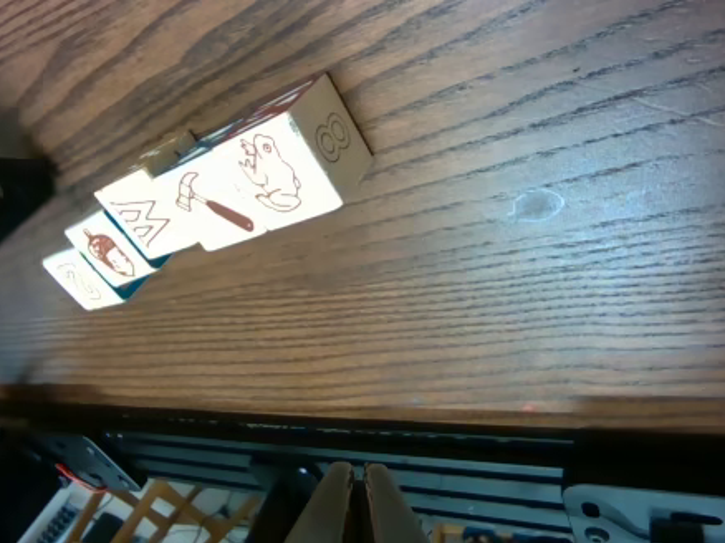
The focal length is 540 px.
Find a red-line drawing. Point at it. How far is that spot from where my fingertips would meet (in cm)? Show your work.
Where the fingertips would meet: at (354, 492), depth ≈ 9.5 cm
Red-line drawing: at (270, 172), depth ≈ 15.3 cm
Ahead = object depth - fingertip depth = 15.3 - 9.5 = 5.8 cm
Right of the fingertips ≈ -2.4 cm
Down from the fingertips ≈ -7.0 cm
Distance = √(ahead² + right² + down²) = √(5.8² + (-2.4)² + (-7.0)²) = 9.4 cm
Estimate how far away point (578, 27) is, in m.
0.128
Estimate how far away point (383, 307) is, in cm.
21.7
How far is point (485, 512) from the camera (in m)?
0.258
